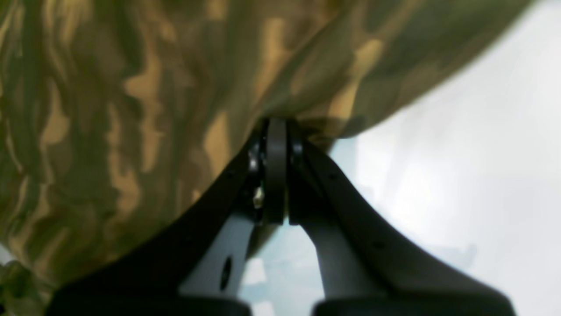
The spot at pixel (373,230) is it farther from camera than the spot at pixel (411,119)? (Y/N)
Answer: N
What is the distance between the camera and the spot at pixel (481,158)? Use centimetres.
Answer: approx. 11.2 cm
Find the distance between the spot at pixel (263,276) and the camera. Use centimetres.
Answer: approx. 15.9 cm
How far away from the viewer does the spot at pixel (556,233) sit? Use centimetres.
Answer: approx. 11.4 cm
